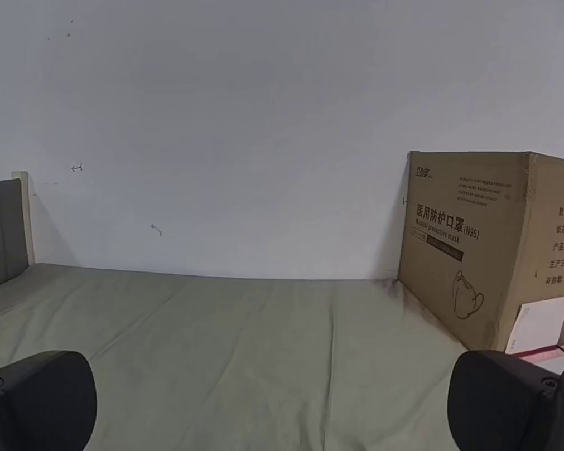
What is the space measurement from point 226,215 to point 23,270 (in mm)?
869

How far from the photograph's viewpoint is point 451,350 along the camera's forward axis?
0.693 metres

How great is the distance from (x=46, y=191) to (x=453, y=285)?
1.486 m

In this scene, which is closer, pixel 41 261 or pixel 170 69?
pixel 170 69

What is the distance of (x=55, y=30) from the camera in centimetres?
90.7

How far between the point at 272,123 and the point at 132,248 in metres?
0.693

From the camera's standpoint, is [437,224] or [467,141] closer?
[437,224]

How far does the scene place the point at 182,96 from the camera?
100.7 cm

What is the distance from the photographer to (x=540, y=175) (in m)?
0.534

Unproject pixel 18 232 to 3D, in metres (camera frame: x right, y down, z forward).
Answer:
(-1.029, 0.045, 0.962)

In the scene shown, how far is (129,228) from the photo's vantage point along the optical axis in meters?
1.094

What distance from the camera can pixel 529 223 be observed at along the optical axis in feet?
1.824

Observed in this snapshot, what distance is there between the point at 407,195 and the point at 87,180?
1.216m

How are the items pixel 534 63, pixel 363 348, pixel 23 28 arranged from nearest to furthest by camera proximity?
1. pixel 363 348
2. pixel 23 28
3. pixel 534 63

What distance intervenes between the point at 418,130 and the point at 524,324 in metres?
0.766

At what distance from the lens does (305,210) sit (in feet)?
3.675

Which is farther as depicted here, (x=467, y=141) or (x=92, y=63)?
(x=467, y=141)

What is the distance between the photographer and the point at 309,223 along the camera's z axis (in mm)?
1131

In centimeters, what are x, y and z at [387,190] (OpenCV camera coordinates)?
(39.2, -12.4, 112.6)

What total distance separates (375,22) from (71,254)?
149.4cm

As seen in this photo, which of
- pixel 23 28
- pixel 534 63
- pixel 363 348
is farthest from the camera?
pixel 534 63

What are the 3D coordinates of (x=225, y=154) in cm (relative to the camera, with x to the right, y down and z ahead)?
(-19.4, -24.3, 106.1)

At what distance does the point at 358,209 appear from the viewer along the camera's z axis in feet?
3.716
